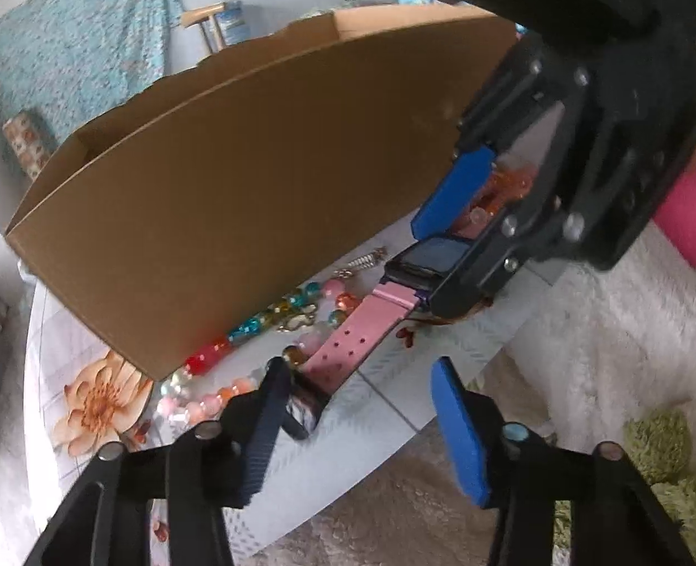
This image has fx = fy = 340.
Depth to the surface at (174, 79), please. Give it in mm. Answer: About 259 mm.
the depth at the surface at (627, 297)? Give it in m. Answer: Somewhere near 0.169 m.
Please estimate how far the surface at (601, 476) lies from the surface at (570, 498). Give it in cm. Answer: It's about 1.0 cm.
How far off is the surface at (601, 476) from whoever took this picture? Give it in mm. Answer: Estimated at 59 mm.
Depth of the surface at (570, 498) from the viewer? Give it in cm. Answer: 5.9 cm from the camera.
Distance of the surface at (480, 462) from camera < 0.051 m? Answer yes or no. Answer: no
